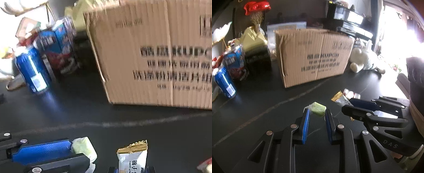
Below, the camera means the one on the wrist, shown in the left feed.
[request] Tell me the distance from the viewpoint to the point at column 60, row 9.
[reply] about 278.1 cm
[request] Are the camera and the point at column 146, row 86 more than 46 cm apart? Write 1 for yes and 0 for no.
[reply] 0
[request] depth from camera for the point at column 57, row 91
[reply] about 38.2 cm
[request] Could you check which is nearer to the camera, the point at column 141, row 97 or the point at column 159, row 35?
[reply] the point at column 159, row 35
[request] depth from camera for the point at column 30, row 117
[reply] about 33.2 cm
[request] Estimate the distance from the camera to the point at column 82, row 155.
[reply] about 12.7 cm
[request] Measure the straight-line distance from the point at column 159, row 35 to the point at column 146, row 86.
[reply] about 7.7 cm
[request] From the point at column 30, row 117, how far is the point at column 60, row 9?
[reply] about 293.9 cm
